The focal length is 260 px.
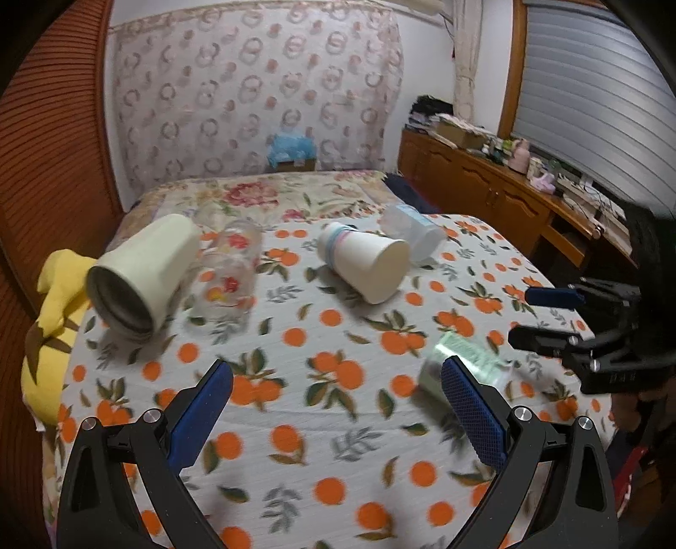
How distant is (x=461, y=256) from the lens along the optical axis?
361 millimetres

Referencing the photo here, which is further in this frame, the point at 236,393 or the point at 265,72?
the point at 265,72

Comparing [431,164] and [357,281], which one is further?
[431,164]

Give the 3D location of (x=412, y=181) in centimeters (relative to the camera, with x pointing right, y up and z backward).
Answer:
(65.9, 93.3, -208.9)

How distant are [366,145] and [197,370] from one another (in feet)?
7.37

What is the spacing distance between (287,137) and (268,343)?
2.02 m

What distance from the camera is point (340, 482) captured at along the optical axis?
140 millimetres

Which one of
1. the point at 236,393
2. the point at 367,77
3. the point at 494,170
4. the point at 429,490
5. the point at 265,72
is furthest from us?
the point at 367,77

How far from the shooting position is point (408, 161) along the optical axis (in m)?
2.09

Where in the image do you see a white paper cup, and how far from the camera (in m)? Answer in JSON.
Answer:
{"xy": [368, 262], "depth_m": 0.233}

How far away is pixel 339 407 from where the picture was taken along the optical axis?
185 mm

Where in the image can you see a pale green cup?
[468, 363]

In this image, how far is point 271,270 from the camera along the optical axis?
299 millimetres

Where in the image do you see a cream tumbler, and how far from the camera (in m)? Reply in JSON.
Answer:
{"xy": [143, 274], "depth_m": 0.173}

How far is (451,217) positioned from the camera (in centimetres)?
46.4

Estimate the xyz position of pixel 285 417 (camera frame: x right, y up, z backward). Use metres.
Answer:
(-0.039, -0.097, -0.174)

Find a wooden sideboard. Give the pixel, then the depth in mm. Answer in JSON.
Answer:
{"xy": [507, 198], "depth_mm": 1208}

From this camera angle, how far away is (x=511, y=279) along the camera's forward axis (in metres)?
0.33

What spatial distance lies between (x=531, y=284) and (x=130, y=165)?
2471 millimetres

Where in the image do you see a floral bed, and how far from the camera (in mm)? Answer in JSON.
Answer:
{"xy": [262, 194], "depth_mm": 1122}

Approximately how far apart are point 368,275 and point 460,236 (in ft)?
0.88

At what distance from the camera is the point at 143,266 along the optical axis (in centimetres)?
17.7

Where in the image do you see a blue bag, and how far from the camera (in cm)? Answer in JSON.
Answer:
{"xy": [291, 147], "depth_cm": 180.2}
